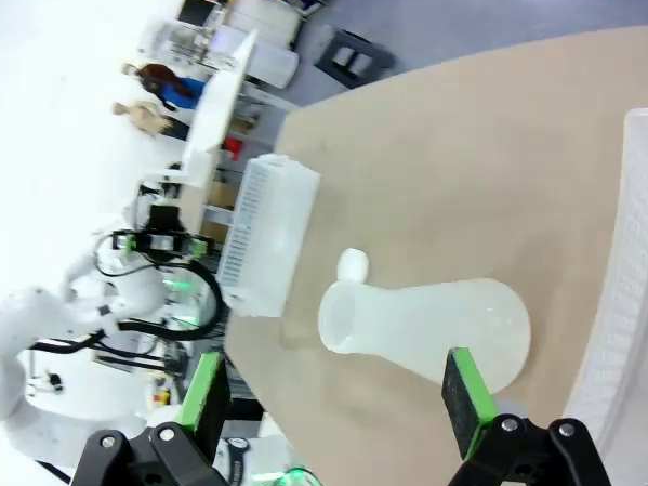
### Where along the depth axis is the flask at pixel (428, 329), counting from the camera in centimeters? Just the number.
24.8

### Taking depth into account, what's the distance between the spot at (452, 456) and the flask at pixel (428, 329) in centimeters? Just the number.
17.1

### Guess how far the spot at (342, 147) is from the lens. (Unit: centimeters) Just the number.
63.9

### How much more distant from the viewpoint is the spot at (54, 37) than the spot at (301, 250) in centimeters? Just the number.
210.1

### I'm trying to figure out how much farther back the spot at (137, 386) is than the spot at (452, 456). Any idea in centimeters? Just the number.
231.3

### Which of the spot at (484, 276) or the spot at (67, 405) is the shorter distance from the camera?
spot at (484, 276)

